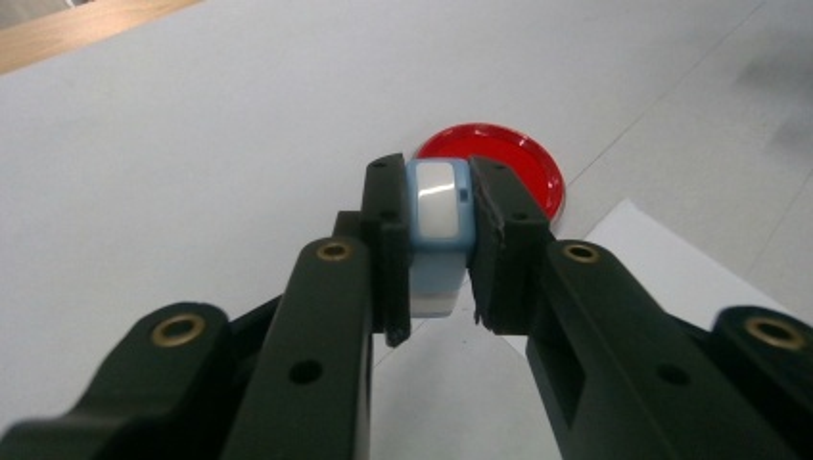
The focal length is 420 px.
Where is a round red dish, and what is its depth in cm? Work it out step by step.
Pixel: (470, 138)
Endpoints: (441, 132), (562, 188)
Apparent size = √((562 - 441)² + (188 - 132)²) = 133 px
Physical size ≈ 6.8 cm
Depth = focal length × physical size / apparent size = 420 × 6.8 / 133 = 21.5 cm
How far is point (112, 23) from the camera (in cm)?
31.6
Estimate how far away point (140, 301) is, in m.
0.181
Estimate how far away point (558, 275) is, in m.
0.073
